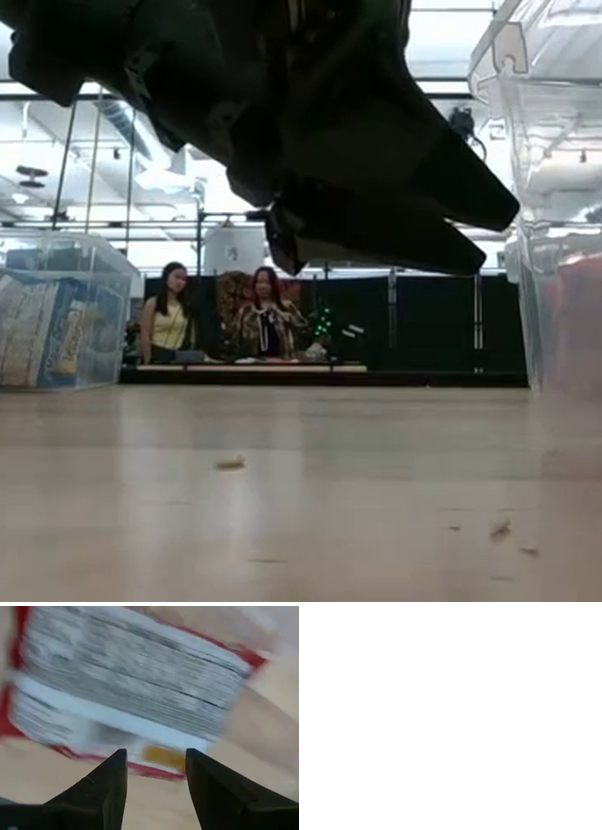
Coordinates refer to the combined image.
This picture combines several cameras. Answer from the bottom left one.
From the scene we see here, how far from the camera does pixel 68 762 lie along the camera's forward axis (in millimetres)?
187

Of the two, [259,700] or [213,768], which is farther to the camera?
[259,700]

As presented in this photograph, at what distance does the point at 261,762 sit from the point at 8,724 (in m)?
0.216

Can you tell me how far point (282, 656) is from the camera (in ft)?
0.550

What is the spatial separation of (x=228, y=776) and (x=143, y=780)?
13.4 centimetres

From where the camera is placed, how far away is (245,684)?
17.3cm

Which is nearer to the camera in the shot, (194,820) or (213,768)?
(213,768)

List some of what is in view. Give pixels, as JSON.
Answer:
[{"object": "red packet", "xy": [126, 690]}]

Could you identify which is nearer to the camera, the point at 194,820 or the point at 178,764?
the point at 178,764

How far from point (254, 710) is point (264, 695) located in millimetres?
14

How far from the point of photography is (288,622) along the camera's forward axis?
0.517 feet

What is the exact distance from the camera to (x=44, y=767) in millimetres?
187

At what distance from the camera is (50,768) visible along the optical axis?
18.8cm

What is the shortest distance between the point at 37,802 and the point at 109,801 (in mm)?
176

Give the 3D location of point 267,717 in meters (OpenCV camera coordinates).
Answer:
(0.096, -0.001, 0.188)

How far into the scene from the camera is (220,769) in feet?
0.269

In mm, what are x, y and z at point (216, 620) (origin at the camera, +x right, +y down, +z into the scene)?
(45, -65, 152)

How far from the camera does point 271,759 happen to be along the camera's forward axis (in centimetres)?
20.8
